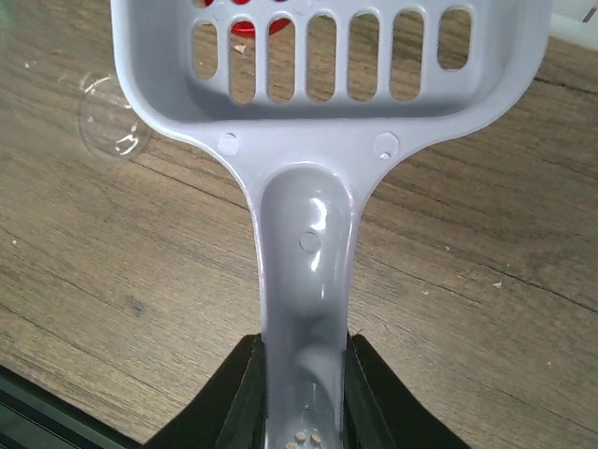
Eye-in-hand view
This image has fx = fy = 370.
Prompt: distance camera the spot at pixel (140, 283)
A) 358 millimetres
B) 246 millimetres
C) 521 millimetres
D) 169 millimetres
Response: B

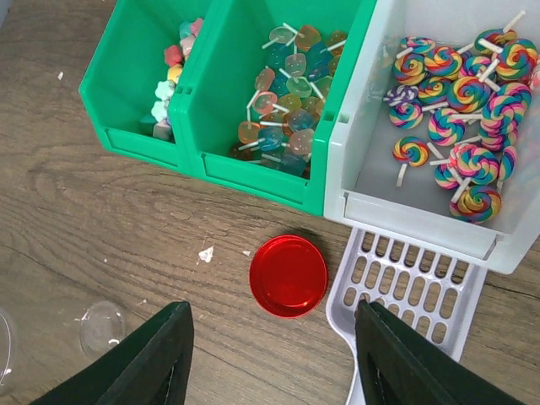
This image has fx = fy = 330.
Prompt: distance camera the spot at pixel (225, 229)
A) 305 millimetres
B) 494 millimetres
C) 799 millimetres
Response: A

